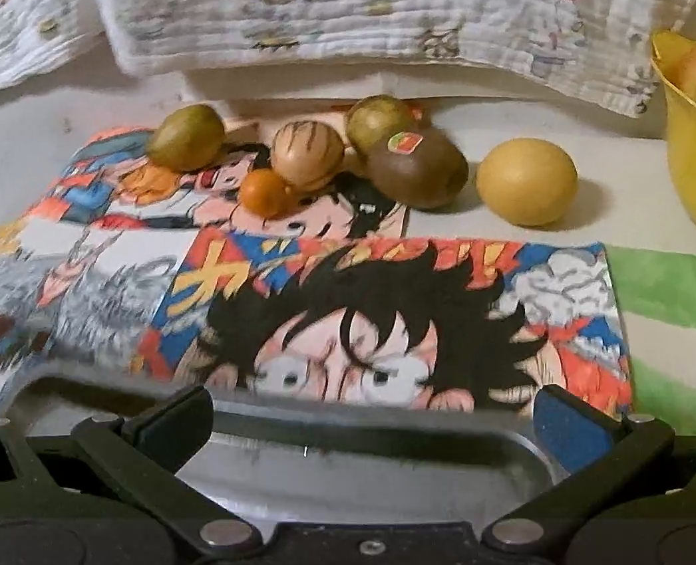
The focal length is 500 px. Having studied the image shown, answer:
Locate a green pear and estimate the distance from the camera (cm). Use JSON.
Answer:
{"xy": [186, 135], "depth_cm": 38.5}

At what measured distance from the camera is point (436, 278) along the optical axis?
0.276 metres

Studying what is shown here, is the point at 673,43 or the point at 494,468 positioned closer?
the point at 494,468

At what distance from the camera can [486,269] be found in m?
0.276

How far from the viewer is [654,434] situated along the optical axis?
7.5 cm

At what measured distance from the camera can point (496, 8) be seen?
0.296m

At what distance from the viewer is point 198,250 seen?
12.72 inches

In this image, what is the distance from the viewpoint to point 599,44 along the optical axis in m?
0.289

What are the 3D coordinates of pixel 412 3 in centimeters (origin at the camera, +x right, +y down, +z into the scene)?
(4.4, -19.9, 31.3)

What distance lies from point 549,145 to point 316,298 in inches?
6.52

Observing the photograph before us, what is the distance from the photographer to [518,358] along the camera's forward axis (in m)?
0.233

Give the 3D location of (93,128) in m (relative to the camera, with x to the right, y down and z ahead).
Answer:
(-0.294, -0.174, 0.499)

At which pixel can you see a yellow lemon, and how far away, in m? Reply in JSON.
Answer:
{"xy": [527, 182], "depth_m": 0.272}

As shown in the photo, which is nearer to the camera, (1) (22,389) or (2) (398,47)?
(1) (22,389)

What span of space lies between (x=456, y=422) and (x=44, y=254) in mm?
343

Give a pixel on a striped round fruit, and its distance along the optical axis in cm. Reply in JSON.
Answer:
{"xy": [309, 155], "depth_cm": 33.4}

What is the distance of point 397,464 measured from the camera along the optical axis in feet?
0.662

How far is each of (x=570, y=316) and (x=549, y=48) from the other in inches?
7.64

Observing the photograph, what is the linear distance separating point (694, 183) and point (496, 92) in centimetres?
18.0

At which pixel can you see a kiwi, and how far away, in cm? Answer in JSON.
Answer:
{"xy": [419, 167], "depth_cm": 29.9}

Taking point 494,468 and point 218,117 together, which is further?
point 218,117
